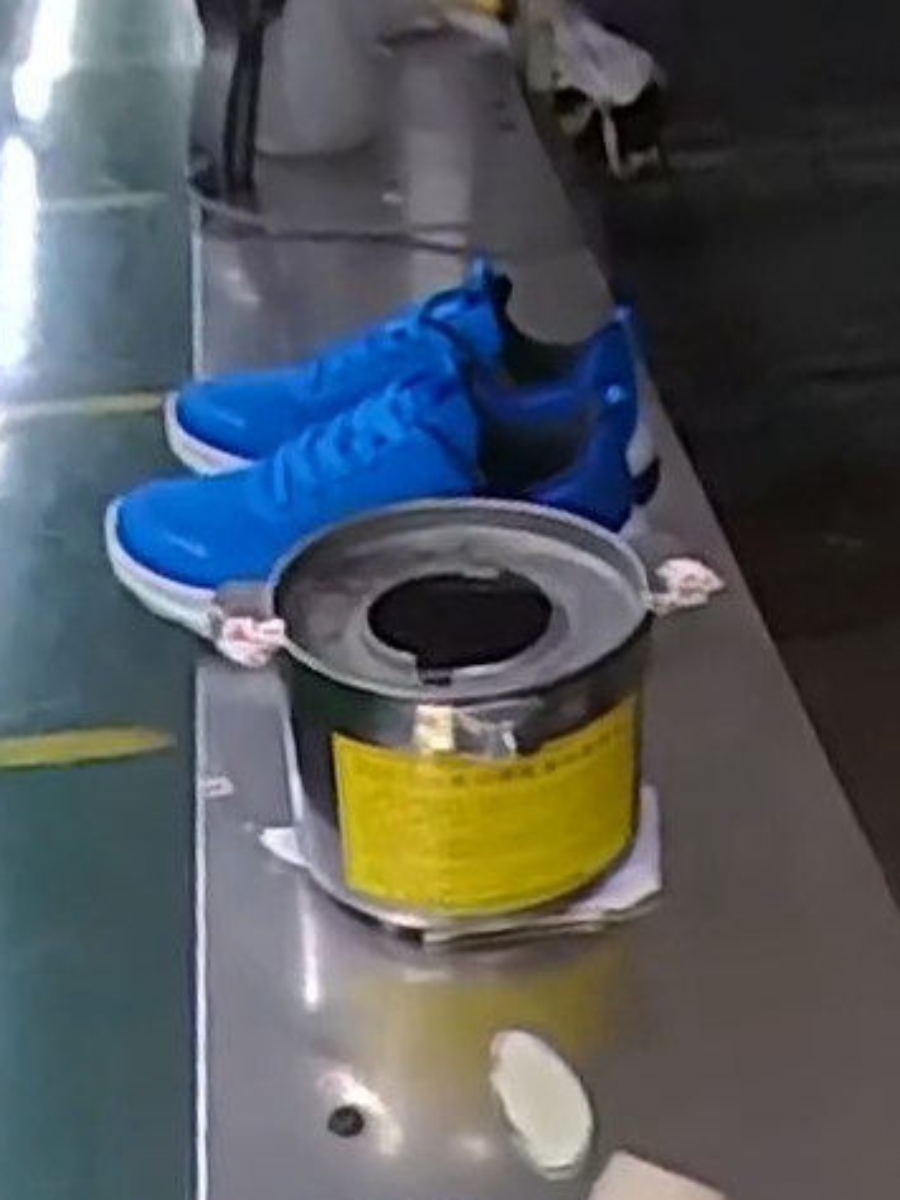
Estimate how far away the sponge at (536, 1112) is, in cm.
62.9
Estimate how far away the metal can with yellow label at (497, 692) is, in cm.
72.2
